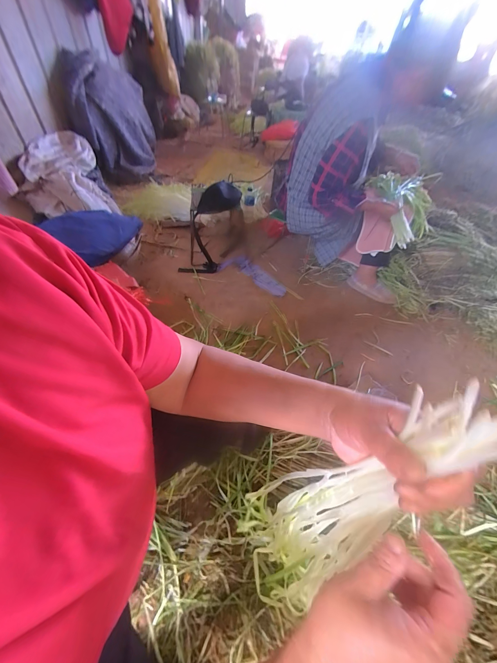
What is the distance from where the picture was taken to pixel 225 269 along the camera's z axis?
136.2 centimetres

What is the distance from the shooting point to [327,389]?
0.26 meters

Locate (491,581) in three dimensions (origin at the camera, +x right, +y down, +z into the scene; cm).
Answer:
(55.5, 57.0, 59.8)

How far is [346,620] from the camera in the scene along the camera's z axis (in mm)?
173

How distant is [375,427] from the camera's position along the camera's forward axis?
199mm

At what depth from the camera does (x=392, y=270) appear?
52.28 inches

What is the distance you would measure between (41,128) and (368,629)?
238.1cm

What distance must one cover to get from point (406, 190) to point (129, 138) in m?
1.95

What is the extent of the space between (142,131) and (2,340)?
97.41 inches

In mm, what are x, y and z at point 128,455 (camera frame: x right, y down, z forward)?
(-109, 113, 238)

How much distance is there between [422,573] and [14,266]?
349 millimetres

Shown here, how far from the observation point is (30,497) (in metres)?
0.17

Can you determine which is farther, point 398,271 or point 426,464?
point 398,271

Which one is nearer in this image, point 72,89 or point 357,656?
point 357,656

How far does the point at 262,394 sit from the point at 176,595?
59.7 cm

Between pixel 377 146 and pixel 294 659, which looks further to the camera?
pixel 377 146

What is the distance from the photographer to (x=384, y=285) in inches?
51.19

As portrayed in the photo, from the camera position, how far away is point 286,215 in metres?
1.22

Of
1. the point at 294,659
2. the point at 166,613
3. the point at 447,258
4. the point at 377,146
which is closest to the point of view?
the point at 294,659

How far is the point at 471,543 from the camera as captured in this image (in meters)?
0.59

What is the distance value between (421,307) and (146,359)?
4.450 feet

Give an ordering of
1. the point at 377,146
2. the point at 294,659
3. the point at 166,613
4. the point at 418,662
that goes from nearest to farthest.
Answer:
the point at 418,662 → the point at 294,659 → the point at 166,613 → the point at 377,146

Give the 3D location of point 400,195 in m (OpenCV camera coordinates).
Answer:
(0.591, -0.530, 1.018)
